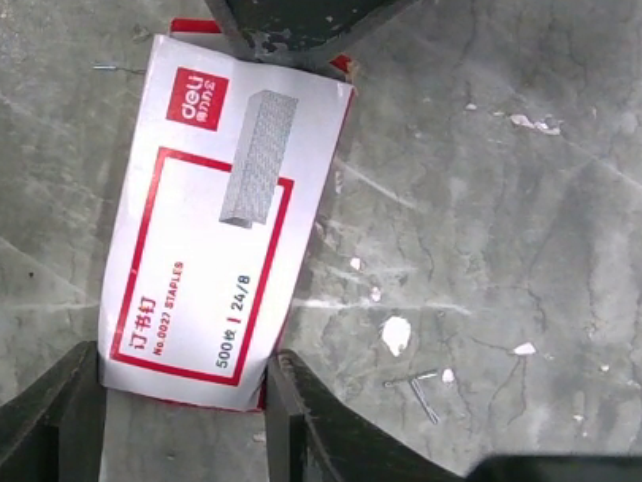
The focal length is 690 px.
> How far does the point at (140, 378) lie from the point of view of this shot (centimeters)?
It's 13.3cm away.
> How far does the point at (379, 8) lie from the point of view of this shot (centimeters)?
It's 10.9cm away.
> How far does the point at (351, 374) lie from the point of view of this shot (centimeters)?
It's 15.5cm away.
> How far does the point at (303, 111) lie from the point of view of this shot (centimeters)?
It's 13.2cm away.
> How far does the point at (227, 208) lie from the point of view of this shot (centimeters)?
It's 13.2cm away.
